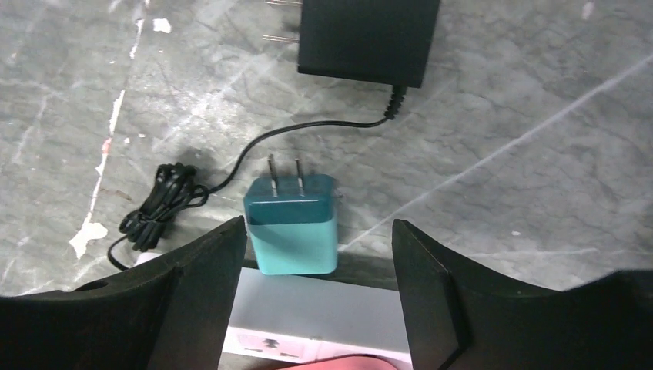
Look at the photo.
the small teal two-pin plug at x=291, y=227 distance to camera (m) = 0.153
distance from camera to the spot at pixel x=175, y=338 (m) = 0.083
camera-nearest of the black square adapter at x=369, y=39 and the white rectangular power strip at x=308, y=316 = black square adapter
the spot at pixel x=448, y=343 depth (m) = 0.077
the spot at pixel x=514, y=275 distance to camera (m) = 0.194
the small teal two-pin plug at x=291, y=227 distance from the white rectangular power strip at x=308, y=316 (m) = 0.047
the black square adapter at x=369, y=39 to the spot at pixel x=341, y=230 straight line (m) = 0.103
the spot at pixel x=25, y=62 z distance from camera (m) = 0.154
